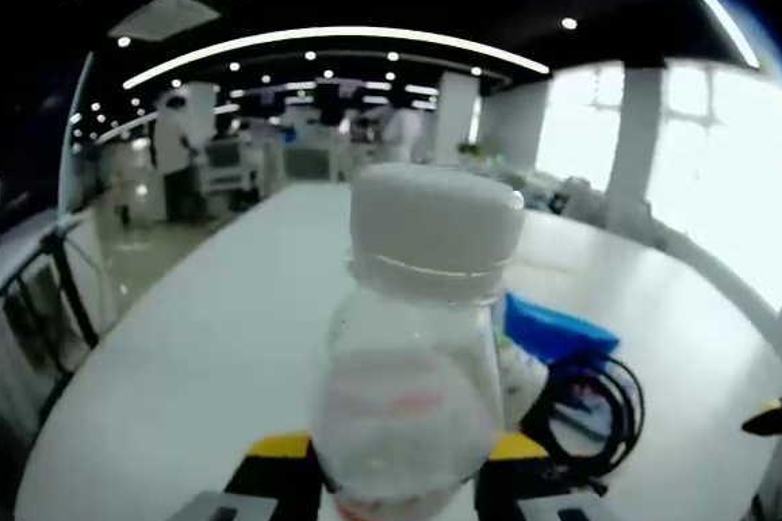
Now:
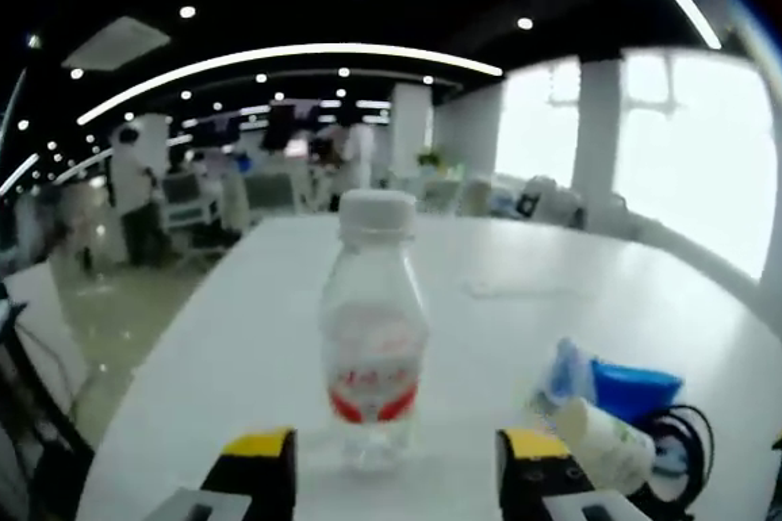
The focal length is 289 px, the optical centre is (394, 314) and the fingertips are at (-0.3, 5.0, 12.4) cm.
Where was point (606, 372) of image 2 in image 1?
[524, 309]
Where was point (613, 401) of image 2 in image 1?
[529, 339]
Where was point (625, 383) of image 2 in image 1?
[545, 326]
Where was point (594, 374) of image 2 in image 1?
[507, 306]
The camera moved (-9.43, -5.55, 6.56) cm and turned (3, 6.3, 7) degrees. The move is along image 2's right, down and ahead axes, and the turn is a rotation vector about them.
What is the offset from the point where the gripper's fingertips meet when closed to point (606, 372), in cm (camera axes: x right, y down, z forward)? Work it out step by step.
Match in image 1: (524, 309)
Lens distortion: too large to triangulate
Depth ≈ 19.9 cm
Right of the camera ≈ 18.7 cm
Down from the camera ≈ 5.1 cm
Offset = (right, down, depth) - fingertips = (18.7, 5.1, 19.9) - (-0.3, 5.0, 12.4) = (19.0, 0.1, 7.5) cm
Between the fingers? no
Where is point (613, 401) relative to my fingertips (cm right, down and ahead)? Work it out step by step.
Match in image 1: (529, 339)
Lens distortion: too large to triangulate
Depth ≈ 19.4 cm
Right of the camera ≈ 19.7 cm
Down from the camera ≈ 7.8 cm
Offset = (right, down, depth) - fingertips = (19.7, 7.8, 19.4) - (-0.3, 5.0, 12.4) = (20.0, 2.8, 7.0) cm
Between the fingers? no
